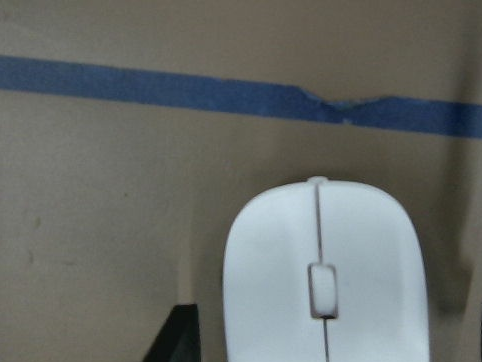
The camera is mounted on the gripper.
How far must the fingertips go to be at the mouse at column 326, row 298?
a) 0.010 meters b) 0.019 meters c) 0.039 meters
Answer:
c
